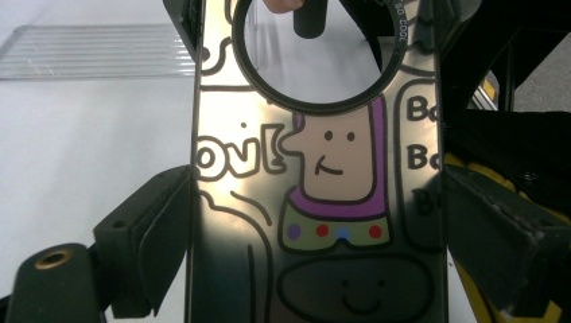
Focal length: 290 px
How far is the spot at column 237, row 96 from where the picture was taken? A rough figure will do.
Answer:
roughly 8 cm
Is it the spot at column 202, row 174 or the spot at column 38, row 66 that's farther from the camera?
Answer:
the spot at column 38, row 66
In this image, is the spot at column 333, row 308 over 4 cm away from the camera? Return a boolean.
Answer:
true
